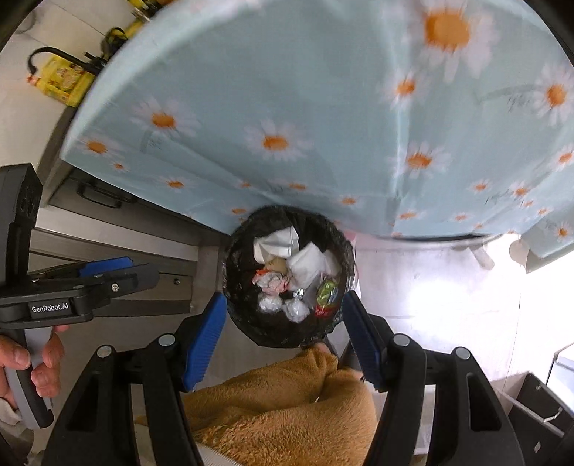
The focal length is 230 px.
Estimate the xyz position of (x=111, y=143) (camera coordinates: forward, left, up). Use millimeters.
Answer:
(167, 179, 95)

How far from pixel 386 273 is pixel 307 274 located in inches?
21.55

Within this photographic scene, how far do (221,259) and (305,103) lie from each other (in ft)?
3.281

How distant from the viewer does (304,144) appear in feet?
0.608

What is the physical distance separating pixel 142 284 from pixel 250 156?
15.2 cm

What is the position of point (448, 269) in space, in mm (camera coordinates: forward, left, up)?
(716, -632, -136)

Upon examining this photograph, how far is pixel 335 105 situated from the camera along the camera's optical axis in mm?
133

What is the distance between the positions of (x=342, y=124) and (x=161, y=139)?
16.0 cm

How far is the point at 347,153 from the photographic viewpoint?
19.0 centimetres

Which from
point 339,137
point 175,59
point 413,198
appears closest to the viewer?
point 175,59

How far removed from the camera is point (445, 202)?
0.825ft

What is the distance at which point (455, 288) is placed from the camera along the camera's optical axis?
0.688 meters

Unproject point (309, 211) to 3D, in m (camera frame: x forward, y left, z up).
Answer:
(0.385, -0.039, 0.036)

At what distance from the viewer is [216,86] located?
0.393ft

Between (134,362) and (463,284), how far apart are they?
3.231ft

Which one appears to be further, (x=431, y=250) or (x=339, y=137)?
(x=431, y=250)

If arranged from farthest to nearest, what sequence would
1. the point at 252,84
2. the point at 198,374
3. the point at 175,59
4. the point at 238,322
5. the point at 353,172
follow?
the point at 238,322 > the point at 353,172 > the point at 252,84 > the point at 175,59 > the point at 198,374

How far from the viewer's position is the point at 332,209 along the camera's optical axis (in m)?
0.343

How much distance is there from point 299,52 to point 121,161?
9.27 inches

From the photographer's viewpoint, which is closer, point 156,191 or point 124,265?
point 124,265

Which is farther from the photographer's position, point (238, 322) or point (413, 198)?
point (238, 322)

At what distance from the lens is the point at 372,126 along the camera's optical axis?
0.487 feet

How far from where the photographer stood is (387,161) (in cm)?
19.0
